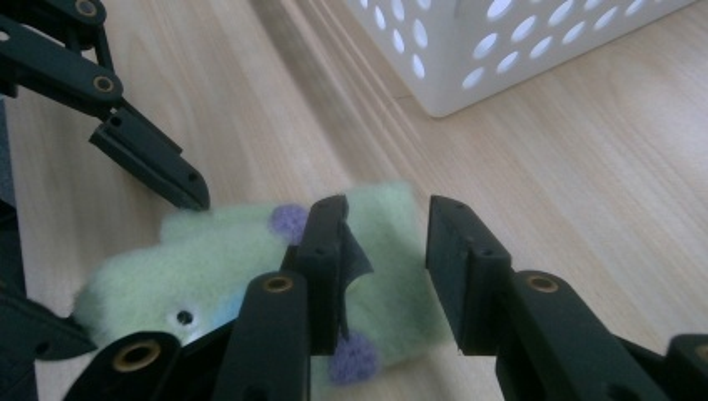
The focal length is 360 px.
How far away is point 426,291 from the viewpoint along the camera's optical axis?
0.103 meters

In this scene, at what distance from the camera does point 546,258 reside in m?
0.127

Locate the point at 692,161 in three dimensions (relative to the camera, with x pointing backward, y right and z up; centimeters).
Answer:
(-13.7, 12.9, 1.5)

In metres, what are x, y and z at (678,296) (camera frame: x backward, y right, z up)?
(-0.119, 0.107, -0.032)

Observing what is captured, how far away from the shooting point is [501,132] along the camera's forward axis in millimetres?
147

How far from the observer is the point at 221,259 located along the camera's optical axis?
4.20 inches

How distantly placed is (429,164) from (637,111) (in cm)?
8.8

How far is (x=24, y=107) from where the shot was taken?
0.171 metres

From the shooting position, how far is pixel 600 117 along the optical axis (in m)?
0.147

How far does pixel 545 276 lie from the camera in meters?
0.068

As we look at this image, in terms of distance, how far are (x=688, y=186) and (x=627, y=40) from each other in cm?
7.1

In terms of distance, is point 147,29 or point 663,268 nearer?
point 663,268

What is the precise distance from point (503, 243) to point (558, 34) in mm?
78

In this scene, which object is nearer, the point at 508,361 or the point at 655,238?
the point at 508,361

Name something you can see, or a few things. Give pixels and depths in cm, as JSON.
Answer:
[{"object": "plush", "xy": [381, 243], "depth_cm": 10.6}]

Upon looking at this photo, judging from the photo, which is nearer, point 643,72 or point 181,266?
point 181,266

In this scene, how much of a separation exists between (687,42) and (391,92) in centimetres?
13.1

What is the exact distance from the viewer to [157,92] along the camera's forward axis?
0.169 meters
